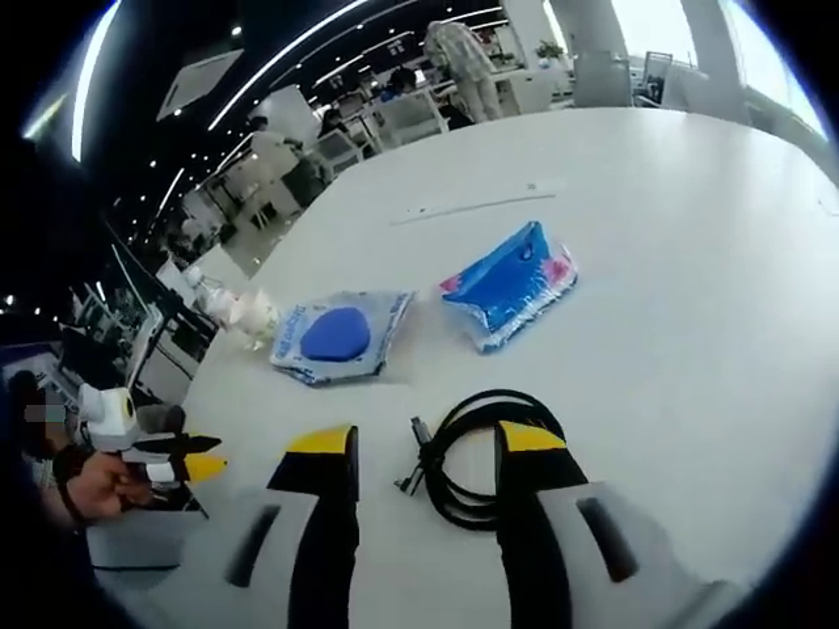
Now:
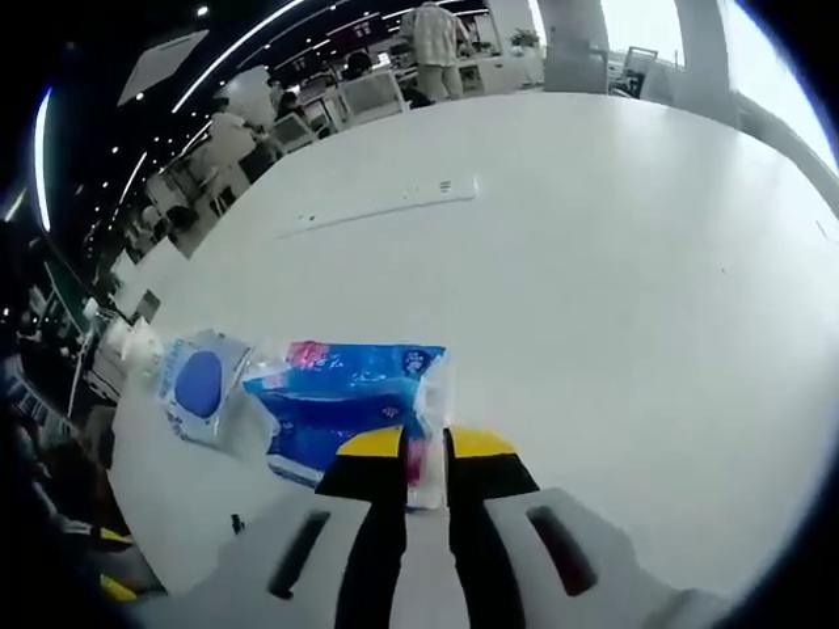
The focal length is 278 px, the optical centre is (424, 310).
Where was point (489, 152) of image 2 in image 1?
[555, 162]
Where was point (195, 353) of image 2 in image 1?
[326, 312]
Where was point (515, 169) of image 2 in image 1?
[578, 174]
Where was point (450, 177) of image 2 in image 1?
[532, 180]
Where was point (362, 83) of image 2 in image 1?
[402, 100]
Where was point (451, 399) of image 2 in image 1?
[578, 304]
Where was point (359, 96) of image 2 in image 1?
[399, 113]
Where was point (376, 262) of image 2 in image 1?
[498, 235]
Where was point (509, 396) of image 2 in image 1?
[611, 299]
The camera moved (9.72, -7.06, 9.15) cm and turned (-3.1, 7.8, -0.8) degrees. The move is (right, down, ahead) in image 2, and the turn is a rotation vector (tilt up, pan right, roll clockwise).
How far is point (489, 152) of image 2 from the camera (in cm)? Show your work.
Same point in image 1: (555, 162)
Lens distortion: too large to triangulate
Depth by eye ≈ 34.6 cm
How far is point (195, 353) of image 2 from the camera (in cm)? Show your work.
Same point in image 1: (326, 312)
Lens distortion: too large to triangulate
Depth by eye ≈ 24.9 cm
